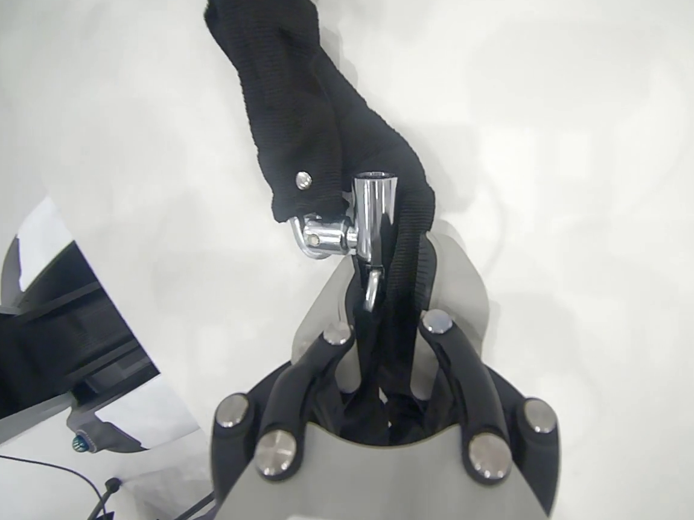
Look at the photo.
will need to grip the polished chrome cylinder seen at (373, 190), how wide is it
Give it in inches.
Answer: 0.6 inches
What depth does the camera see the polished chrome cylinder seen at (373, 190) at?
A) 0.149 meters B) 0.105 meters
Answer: B) 0.105 meters
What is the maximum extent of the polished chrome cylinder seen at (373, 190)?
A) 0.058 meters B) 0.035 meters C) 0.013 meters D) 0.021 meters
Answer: B) 0.035 meters
